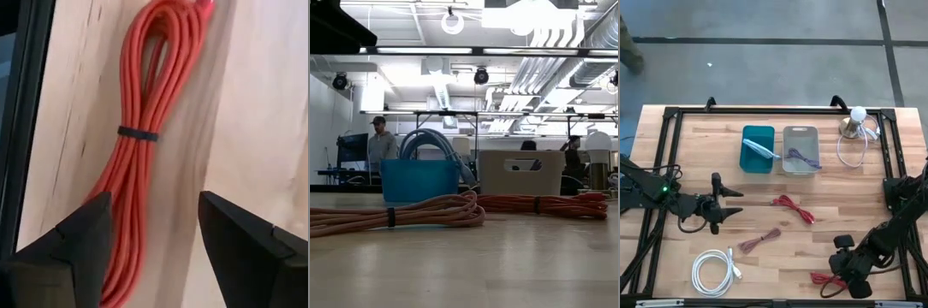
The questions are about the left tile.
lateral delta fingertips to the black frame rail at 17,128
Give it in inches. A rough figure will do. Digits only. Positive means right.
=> -3
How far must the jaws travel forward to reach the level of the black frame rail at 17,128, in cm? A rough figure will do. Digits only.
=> 5
